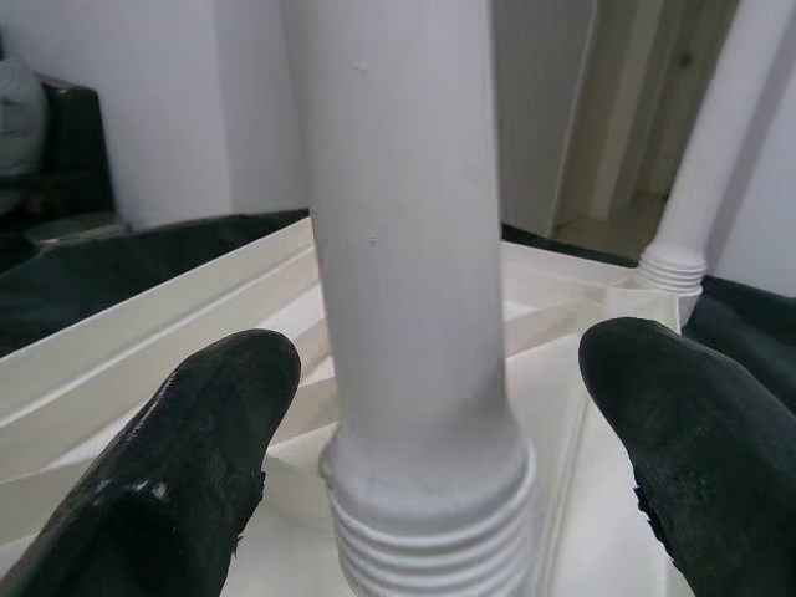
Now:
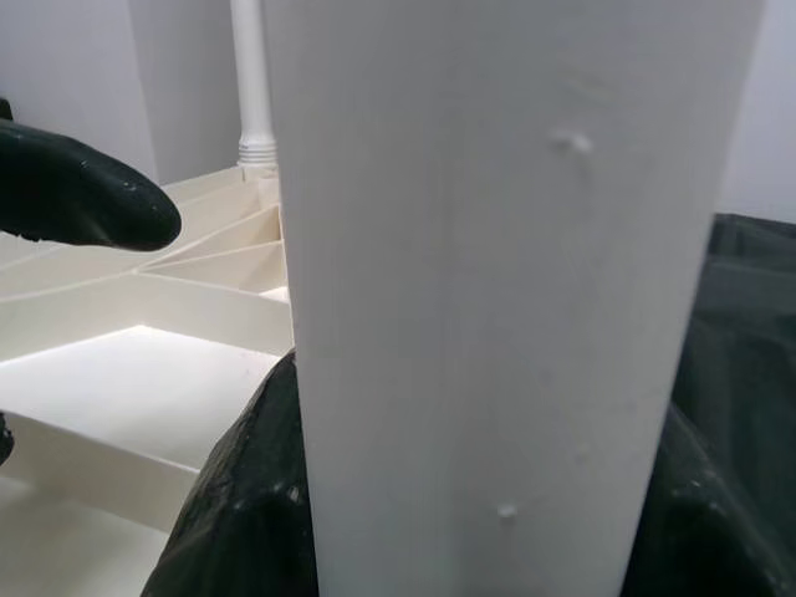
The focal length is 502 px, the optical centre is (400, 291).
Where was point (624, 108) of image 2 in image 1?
out of view
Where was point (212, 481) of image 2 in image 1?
on the gripper
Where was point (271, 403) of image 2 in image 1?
on the gripper
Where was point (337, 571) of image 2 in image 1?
out of view
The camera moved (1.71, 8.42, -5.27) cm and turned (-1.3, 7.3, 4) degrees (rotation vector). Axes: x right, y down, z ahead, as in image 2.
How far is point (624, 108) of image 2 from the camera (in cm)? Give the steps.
In image 1: out of view, so can't triangulate
Depth ≈ 4.6 cm
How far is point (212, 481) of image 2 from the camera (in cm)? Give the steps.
In image 1: it moves with the camera, so can't triangulate
Depth ≈ 5.8 cm
